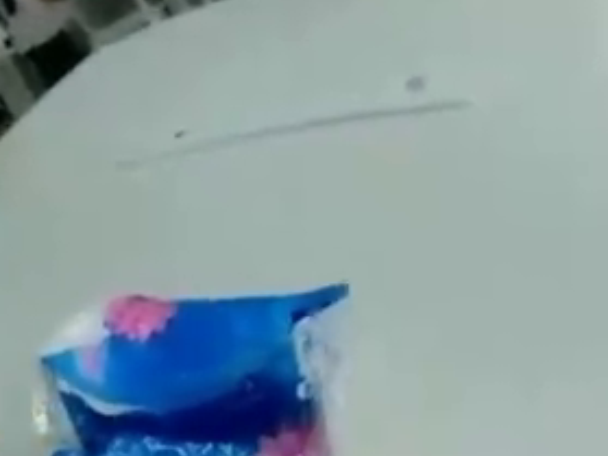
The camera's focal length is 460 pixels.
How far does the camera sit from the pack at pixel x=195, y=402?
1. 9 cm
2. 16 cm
2

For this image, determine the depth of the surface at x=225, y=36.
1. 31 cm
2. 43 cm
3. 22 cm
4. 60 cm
4

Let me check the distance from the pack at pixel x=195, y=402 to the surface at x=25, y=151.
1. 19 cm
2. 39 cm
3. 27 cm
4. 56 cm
4

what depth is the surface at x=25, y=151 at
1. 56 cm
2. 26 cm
1

